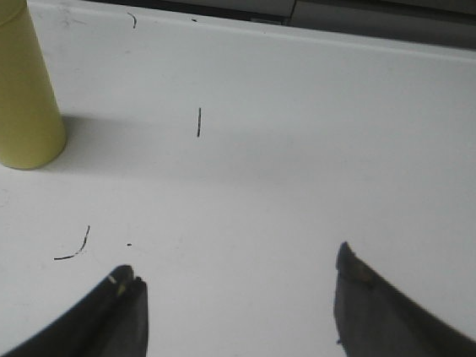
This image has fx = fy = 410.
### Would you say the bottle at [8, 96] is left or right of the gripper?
left

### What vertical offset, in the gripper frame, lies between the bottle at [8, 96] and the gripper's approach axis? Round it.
up: 2 centimeters

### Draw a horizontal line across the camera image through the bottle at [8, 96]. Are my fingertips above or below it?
below

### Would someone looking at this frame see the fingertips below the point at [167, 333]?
no

